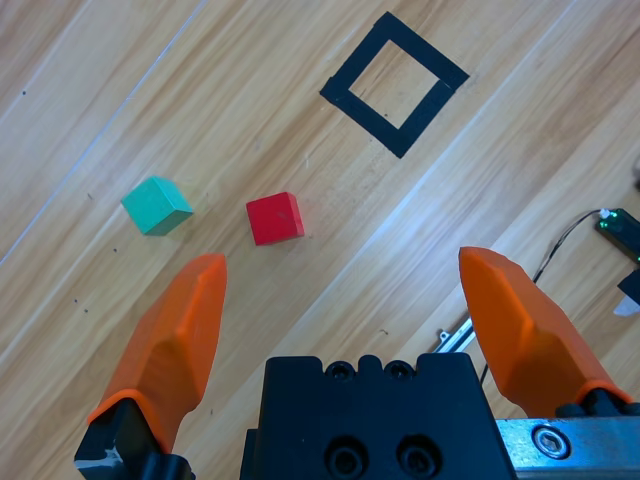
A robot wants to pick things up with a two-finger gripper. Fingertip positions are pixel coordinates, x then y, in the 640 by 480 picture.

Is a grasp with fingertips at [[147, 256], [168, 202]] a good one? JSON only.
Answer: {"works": false, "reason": "finger_hits_object"}

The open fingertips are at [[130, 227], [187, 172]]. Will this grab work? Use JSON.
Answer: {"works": true}

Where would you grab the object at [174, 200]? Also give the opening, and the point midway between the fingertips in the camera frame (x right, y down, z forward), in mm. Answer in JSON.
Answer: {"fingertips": [[157, 244], [180, 175]], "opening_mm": 72, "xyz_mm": [-148, -33, 388]}

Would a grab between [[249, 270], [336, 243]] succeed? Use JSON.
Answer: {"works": false, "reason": "slips"}

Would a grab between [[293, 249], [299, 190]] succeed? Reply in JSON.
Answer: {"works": true}

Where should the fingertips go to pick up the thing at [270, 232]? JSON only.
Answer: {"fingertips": [[248, 229], [310, 212]]}

